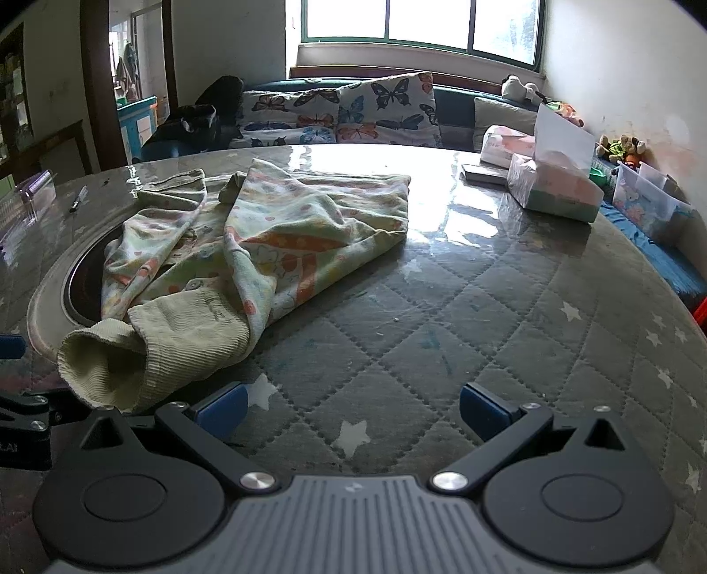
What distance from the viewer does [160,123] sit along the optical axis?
2.987 metres

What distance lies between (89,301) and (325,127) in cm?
173.4

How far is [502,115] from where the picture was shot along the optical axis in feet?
5.238

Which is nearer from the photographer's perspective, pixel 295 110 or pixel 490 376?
pixel 490 376

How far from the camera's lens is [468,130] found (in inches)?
68.03

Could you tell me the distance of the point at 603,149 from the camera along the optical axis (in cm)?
137.3

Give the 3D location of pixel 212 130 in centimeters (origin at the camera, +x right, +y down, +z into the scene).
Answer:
(-69.7, -88.1, 136.6)

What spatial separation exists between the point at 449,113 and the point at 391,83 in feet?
1.327

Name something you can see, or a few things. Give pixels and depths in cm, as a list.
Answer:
- table (486, 318): 22.3 cm
- garment (265, 239): 23.0 cm
- cuff (133, 358): 16.6 cm

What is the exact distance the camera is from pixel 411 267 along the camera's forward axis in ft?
0.870

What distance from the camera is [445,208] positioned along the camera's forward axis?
0.360m

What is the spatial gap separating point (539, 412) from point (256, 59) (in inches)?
90.55

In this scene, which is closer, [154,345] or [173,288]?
[154,345]

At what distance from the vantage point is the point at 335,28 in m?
1.963

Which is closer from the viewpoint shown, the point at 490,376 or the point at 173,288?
the point at 490,376

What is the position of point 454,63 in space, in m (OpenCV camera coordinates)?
(0.818, -1.958, 2.016)

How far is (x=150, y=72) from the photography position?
9.064ft

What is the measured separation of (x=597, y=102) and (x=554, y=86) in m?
0.608
